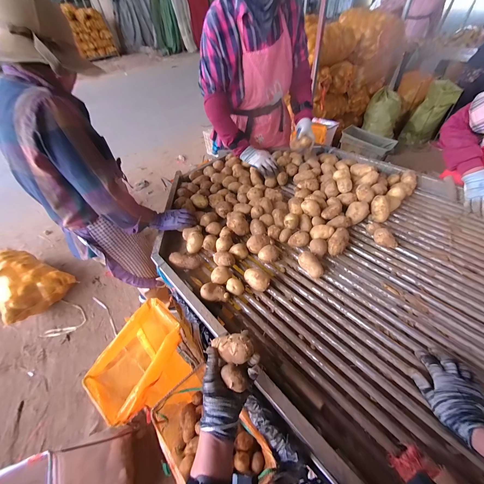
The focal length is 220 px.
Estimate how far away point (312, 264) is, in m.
0.633
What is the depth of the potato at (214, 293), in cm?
62.6
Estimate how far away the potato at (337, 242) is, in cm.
70.0
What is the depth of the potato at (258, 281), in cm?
63.7
